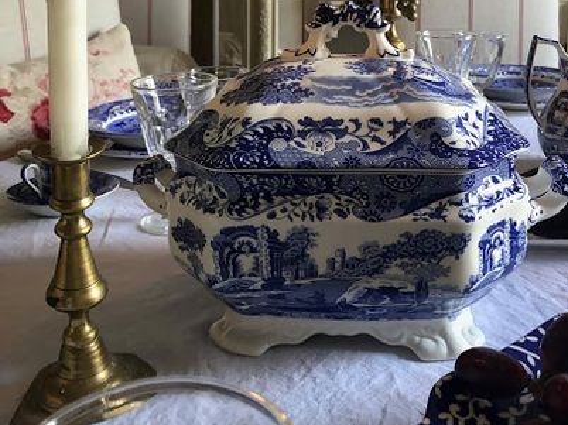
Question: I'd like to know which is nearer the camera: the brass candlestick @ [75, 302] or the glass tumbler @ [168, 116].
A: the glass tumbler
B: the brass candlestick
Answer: B

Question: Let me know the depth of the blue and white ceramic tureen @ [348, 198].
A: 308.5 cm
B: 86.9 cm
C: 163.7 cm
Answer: B

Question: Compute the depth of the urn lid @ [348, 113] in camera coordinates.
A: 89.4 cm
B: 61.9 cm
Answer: A

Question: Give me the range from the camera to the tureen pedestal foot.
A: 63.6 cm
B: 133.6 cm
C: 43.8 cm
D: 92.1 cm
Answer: D

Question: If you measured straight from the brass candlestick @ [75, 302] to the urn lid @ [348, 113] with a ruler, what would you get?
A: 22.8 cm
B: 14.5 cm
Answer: A

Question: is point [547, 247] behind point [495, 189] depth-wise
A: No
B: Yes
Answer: B

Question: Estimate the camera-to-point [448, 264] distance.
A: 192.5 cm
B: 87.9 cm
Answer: B

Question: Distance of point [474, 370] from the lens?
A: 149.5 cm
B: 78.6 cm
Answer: B

